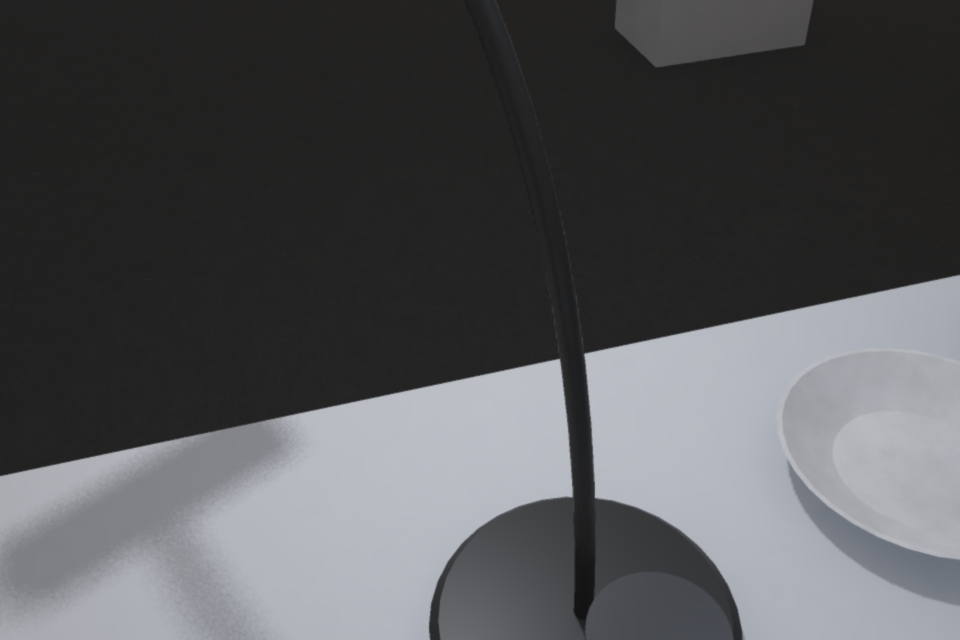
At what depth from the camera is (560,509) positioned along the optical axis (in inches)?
18.78

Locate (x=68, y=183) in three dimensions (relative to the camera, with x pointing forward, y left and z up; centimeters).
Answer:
(214.2, 98.2, 32.6)

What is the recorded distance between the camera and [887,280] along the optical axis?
1.732 meters

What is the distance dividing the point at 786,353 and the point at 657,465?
13.7 cm

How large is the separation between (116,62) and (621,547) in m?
2.682

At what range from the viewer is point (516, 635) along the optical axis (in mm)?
420

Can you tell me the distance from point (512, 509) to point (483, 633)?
78 millimetres

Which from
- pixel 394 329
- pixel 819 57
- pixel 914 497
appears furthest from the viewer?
pixel 819 57

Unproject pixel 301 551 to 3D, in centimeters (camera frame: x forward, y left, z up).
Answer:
(48.4, 9.6, -12.5)

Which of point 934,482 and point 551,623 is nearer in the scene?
point 551,623

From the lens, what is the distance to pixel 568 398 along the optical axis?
346 millimetres

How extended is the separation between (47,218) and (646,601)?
211.2 centimetres

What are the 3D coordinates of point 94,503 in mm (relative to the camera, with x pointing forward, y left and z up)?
(515, 221, -105)

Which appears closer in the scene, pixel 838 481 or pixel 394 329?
pixel 838 481

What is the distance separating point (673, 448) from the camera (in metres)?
0.532

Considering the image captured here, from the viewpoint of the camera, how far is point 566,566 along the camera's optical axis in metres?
0.449

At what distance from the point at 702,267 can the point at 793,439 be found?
4.325 ft

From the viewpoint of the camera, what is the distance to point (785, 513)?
0.492 metres

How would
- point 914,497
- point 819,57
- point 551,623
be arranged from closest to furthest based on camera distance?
point 551,623 → point 914,497 → point 819,57

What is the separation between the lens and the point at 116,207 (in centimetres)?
204.8

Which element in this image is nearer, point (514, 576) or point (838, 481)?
point (514, 576)

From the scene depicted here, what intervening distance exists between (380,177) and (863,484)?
1724 mm

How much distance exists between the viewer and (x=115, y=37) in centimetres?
285.9
